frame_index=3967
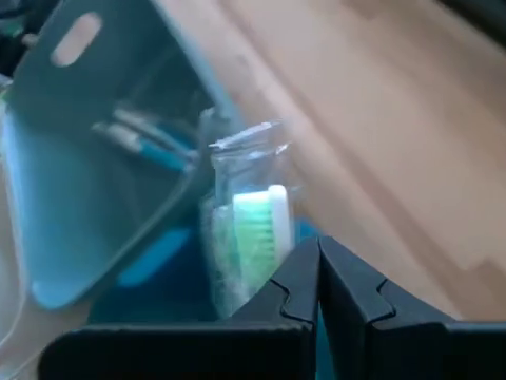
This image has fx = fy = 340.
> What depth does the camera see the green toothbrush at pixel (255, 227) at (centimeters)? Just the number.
13.1
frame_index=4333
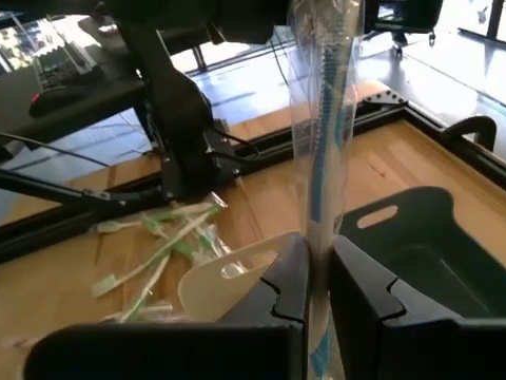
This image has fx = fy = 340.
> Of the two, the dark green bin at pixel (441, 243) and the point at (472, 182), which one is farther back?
point at (472, 182)
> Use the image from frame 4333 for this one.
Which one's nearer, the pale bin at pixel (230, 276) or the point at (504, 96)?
pale bin at pixel (230, 276)
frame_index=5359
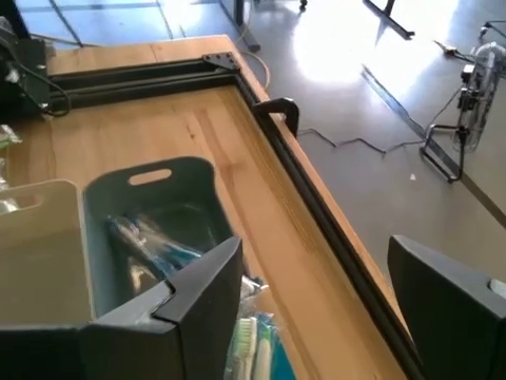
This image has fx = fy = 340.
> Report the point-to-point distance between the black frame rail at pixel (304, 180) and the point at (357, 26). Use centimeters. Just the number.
265.8
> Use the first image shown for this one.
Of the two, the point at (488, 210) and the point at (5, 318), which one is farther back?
point at (5, 318)
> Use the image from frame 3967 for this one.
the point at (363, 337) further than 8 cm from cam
nope
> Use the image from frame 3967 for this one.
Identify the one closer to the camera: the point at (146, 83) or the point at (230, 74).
point at (230, 74)
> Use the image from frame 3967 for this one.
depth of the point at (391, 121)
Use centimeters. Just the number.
18.0
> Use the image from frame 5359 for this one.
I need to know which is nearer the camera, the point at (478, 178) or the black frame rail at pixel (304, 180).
black frame rail at pixel (304, 180)
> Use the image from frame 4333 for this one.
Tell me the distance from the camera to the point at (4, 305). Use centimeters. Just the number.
47.5
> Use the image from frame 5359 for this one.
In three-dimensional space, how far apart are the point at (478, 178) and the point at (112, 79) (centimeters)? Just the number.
180.6
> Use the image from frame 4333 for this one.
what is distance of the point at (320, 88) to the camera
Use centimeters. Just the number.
7.9
